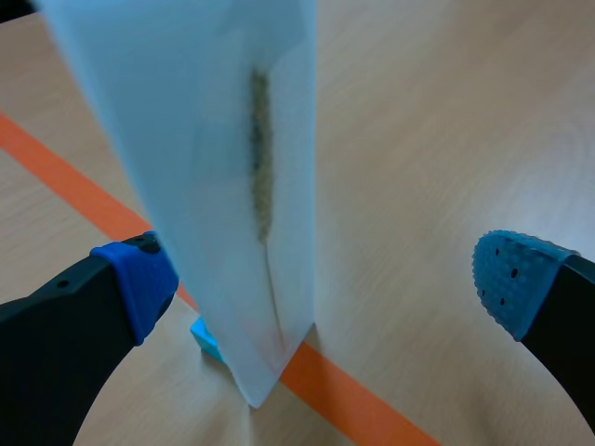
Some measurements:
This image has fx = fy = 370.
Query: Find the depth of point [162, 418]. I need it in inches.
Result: 5.6 inches from the camera.
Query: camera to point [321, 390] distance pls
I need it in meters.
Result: Approximately 0.148 meters.
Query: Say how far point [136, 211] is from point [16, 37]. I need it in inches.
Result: ~10.8 inches
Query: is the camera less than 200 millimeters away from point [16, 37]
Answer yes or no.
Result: no
